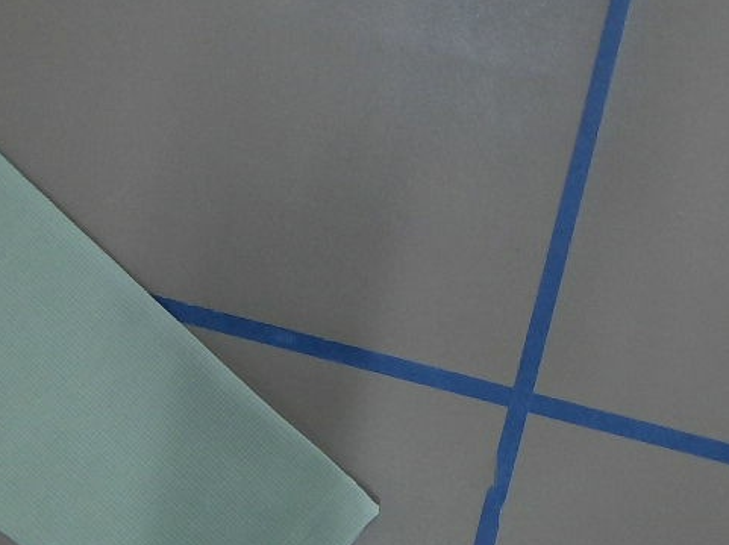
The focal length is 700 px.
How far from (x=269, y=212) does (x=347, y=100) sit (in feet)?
0.225

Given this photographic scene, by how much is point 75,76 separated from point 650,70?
0.289 metres

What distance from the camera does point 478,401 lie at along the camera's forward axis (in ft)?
1.120

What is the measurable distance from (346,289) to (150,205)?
0.347 ft

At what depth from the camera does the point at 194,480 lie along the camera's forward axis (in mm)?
347

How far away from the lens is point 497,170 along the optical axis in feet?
1.138

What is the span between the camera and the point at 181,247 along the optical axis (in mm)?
354

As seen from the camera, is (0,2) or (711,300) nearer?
(711,300)

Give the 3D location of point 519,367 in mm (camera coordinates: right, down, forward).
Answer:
(76, 47, 341)

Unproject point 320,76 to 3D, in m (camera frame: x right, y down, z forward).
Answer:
(-0.022, -0.098, 0.355)

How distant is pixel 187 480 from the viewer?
0.347m

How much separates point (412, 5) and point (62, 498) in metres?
0.299

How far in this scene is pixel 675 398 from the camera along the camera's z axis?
0.336 meters

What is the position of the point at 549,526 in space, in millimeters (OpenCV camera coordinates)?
(90, 124, 336)

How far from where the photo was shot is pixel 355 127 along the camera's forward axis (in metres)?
0.352

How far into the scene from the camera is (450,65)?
0.351 metres

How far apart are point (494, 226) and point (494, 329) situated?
0.168 feet

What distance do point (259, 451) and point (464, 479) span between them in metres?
0.101

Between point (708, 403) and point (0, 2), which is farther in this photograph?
point (0, 2)

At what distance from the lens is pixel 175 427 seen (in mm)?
349
